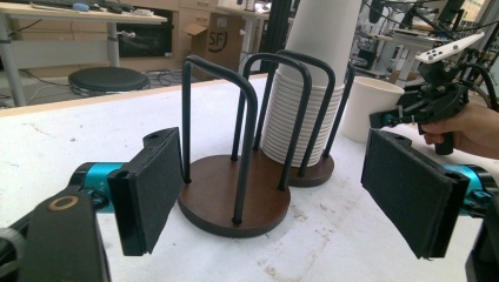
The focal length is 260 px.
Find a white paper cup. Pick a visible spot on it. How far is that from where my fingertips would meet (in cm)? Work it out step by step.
Where the fingertips would meet: pixel (271, 157), depth ≈ 11.4 cm
White paper cup: pixel (374, 94), depth ≈ 37.1 cm
Forward = object depth - fingertip depth = 37.1 - 11.4 = 25.7 cm
Right of the fingertips ≈ 17.3 cm
Down from the fingertips ≈ -7.5 cm
Straight-line distance = √(forward² + right² + down²) = √(25.7² + 17.3² + (-7.5)²) = 31.9 cm
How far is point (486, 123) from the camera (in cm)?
33.5
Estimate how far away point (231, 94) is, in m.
0.511
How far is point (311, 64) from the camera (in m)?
0.227
